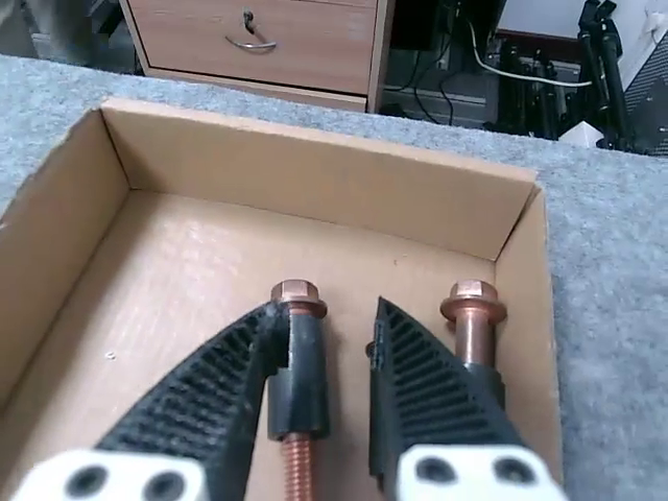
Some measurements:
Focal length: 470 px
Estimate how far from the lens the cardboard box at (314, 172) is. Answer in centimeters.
Maybe 16.8 centimeters.
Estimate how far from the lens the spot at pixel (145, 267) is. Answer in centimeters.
Maybe 17.8 centimeters.
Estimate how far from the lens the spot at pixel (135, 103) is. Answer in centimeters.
Maybe 16.8 centimeters.
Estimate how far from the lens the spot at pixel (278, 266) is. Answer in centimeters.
Maybe 17.7 centimeters.
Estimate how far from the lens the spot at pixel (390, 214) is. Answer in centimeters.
Maybe 17.5 centimeters.
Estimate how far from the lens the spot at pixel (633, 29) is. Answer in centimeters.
Maybe 103.0 centimeters.
